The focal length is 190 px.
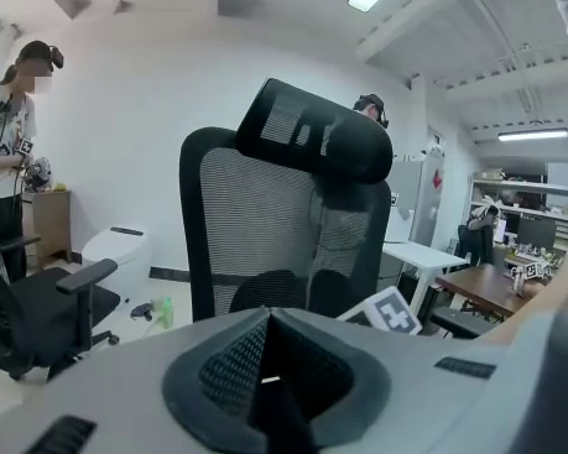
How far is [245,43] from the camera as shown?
1842 millimetres

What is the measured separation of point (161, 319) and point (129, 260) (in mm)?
708

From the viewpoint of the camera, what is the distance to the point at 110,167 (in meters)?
1.742

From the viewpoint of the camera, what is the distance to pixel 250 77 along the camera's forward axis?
78.57 inches

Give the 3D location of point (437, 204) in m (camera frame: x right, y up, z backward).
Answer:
(2.384, 0.310, -2.438)

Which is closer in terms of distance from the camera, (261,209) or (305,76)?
(261,209)

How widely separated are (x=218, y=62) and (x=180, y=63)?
0.509 meters

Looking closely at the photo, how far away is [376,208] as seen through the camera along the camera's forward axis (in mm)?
629

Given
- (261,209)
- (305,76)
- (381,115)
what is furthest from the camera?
(305,76)

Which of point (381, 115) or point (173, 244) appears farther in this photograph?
point (173, 244)

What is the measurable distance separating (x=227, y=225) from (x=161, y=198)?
2172 millimetres

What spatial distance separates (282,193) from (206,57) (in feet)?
8.711

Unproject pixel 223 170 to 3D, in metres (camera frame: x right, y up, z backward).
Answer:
(-0.148, 0.139, -0.428)

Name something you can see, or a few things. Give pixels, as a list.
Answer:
- standing person [5,146]

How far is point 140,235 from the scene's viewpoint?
1960 millimetres

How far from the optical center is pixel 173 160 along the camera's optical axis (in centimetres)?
200.5

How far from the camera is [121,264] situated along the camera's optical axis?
146.2cm

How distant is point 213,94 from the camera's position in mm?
1932
